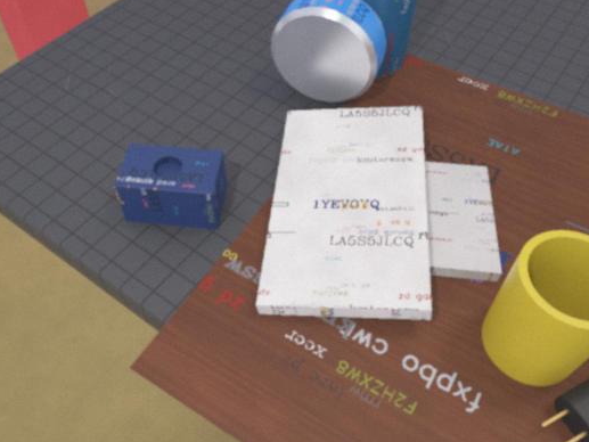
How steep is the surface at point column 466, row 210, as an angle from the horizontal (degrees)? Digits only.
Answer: 0
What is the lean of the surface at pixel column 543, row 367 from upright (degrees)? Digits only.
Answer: 2
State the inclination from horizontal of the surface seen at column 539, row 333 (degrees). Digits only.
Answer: 89
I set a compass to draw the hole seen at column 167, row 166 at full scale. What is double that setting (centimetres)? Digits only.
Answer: 1.9
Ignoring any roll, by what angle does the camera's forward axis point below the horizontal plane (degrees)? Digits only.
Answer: 53
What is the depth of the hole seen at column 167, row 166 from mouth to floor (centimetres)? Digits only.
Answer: 0.6
